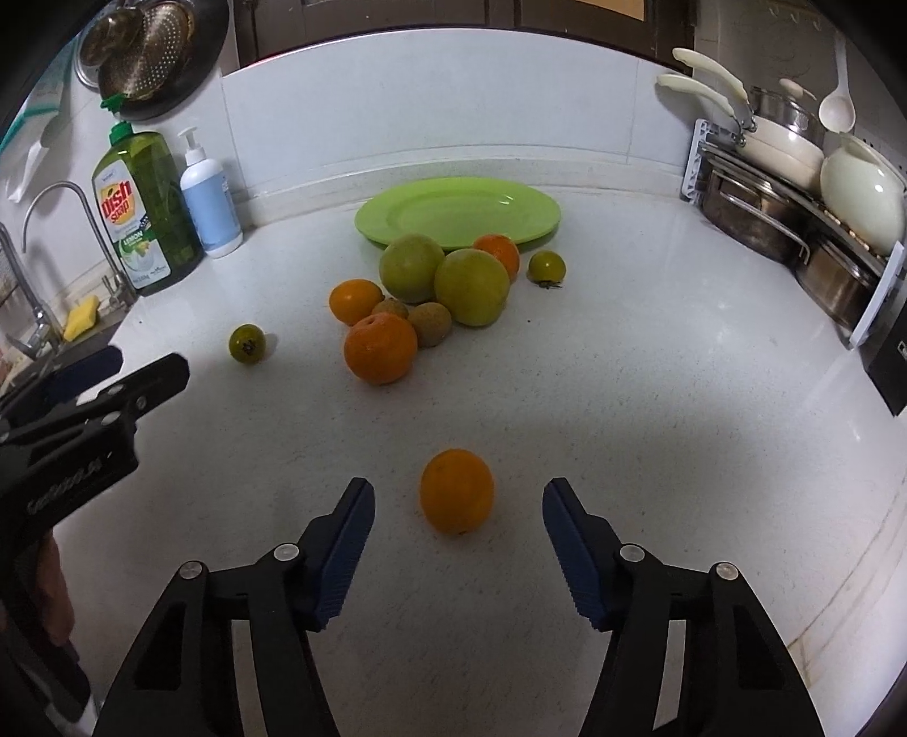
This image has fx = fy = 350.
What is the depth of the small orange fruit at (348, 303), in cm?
24.0
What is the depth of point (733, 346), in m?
0.225
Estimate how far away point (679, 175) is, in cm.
45.1
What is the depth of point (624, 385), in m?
0.202
